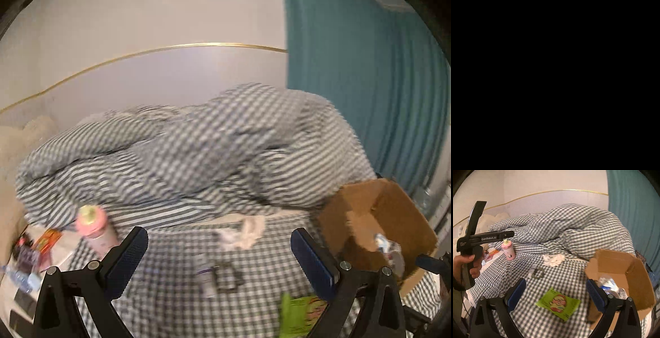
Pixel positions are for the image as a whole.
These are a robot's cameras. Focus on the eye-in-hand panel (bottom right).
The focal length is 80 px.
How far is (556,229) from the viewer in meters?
0.454

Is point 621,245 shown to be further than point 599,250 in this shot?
Yes

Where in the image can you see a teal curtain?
(636, 215)

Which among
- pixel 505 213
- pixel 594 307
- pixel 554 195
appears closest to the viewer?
pixel 594 307

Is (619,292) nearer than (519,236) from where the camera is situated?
Yes

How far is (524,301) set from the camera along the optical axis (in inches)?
11.47

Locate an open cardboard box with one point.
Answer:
[636, 273]

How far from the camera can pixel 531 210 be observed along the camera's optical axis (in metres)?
1.252

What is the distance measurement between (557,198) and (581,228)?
97.5 centimetres

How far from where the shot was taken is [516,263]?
1.695 feet

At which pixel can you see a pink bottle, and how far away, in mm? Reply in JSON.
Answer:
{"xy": [508, 250], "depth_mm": 507}

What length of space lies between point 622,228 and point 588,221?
0.260m

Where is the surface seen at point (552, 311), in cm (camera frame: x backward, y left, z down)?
(-24.2, 1.3, 19.8)

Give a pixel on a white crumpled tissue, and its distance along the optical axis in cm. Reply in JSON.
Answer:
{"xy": [554, 260], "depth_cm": 46.7}

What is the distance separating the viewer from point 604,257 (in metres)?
0.335

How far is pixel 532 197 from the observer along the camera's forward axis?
3.597ft

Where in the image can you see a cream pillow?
[492, 219]

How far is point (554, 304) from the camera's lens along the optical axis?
0.259 metres

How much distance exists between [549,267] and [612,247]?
0.400 meters

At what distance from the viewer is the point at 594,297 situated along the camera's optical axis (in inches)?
3.22

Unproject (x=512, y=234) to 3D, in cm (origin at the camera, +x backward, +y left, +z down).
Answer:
(-18.4, 11.7, -6.0)

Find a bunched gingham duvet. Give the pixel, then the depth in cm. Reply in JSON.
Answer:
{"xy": [569, 226], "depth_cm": 43.7}

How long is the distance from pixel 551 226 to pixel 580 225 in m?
0.171
